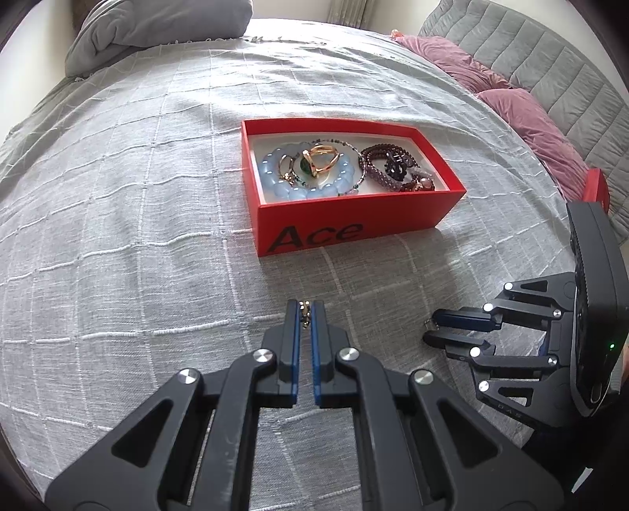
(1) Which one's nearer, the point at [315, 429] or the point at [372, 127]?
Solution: The point at [315, 429] is closer to the camera.
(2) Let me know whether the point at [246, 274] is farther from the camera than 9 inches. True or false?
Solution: false
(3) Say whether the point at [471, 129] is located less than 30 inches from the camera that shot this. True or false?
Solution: true
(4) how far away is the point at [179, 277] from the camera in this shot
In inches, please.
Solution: Estimated at 6 inches.
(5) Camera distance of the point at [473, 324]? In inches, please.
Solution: Depth: 6 inches.
